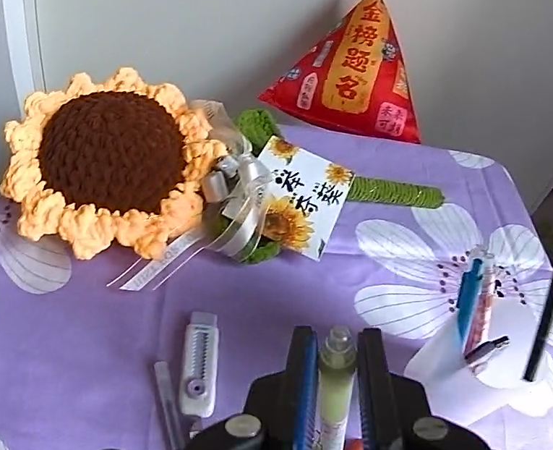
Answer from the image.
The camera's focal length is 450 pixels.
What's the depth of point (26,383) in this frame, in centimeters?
Maybe 27.2 centimeters.
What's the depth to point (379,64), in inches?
20.3 inches or so.
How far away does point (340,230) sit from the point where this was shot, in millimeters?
410 millimeters.
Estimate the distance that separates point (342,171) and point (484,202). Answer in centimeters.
Roughly 18.9 centimeters.
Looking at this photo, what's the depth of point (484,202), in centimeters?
The camera is 47.5 centimeters from point (484,202).
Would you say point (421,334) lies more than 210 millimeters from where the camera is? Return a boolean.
true
